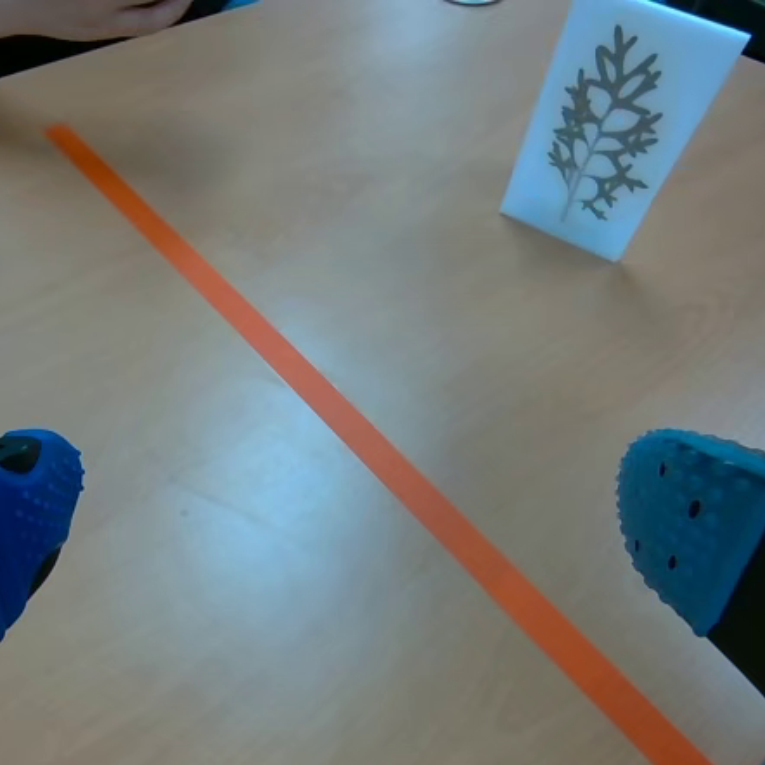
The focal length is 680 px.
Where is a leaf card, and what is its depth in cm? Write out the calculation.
Position in the image: (618, 130)
Opposite edges: (542, 87), (682, 148)
Size in pixels = sqrt((682 - 542)^2 + (148 - 87)^2) = 153 px
Physical size ≈ 9.1 cm
Depth = focal length * physical size / size in pixels = 680 * 9.1 / 153 = 40.4 cm
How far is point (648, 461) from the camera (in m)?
0.10
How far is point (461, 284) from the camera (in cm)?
44.9
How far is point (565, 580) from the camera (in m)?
0.33
